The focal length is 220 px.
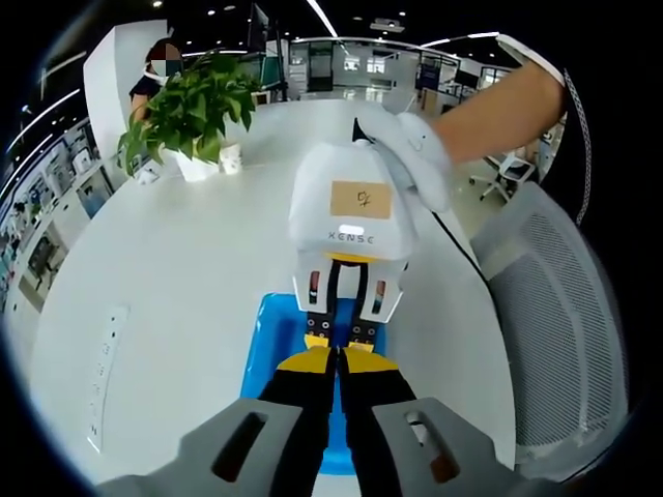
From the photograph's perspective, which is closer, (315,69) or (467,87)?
(467,87)

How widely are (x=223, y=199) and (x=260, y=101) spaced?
9.261 ft

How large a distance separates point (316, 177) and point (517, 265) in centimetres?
35.7

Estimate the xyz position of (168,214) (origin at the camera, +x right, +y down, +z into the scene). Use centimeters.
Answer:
(-39.0, -8.2, 39.5)

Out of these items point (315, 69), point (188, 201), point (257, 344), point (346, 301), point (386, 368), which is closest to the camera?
point (386, 368)

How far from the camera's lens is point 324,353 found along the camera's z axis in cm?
10.6

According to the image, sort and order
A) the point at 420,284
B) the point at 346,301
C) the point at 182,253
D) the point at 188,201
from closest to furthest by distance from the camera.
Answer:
the point at 346,301 → the point at 420,284 → the point at 182,253 → the point at 188,201

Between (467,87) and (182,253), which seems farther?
(467,87)

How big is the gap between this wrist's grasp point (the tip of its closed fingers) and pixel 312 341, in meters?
0.06

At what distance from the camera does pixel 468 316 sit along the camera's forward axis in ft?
0.81

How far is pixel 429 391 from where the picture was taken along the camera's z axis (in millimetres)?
186

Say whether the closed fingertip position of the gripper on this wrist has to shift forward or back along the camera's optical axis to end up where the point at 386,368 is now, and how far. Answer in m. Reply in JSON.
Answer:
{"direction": "back", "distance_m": 0.036}

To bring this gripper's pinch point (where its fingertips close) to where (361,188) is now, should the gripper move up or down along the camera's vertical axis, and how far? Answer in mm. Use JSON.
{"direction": "up", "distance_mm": 84}

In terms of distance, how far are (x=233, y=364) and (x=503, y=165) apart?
2.16 meters

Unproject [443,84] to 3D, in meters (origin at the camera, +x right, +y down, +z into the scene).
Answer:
(2.507, -3.863, 3.544)

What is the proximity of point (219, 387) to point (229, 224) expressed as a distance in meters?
0.28

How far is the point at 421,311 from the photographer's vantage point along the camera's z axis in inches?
10.07

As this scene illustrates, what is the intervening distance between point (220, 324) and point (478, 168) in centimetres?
311.1

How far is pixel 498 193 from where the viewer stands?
6.259ft

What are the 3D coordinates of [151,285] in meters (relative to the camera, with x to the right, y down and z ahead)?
(-0.309, 0.059, 0.267)

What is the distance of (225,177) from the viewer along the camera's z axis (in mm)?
493

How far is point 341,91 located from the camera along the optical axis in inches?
166.09

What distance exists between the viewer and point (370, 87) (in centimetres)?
423.7

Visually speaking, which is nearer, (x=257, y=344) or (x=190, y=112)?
(x=257, y=344)

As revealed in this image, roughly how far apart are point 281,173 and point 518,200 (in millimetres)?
497

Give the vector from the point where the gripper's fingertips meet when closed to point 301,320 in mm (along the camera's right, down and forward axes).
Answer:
(-43, 22, 124)

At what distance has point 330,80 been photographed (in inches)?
164.48
